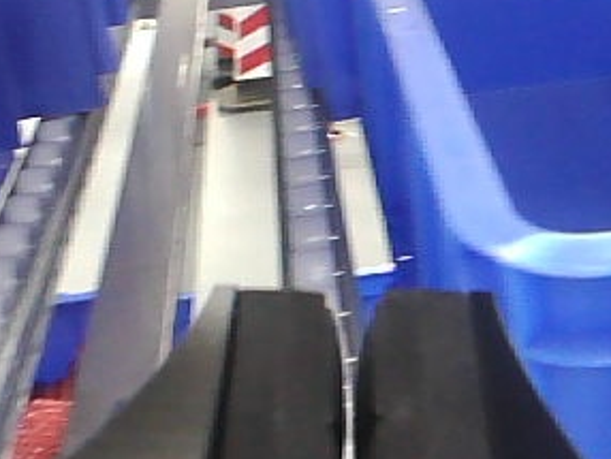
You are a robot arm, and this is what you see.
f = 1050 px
From where the picture was taken, the point at (199, 438) is about 90 mm away.
From the lens, the point at (535, 186) is about 566 mm away.
Comparing how far the point at (274, 353) and the point at (550, 133) are from the camera, the nearer is the point at (274, 353).
From the lens, the point at (554, 150) is about 598 mm away.
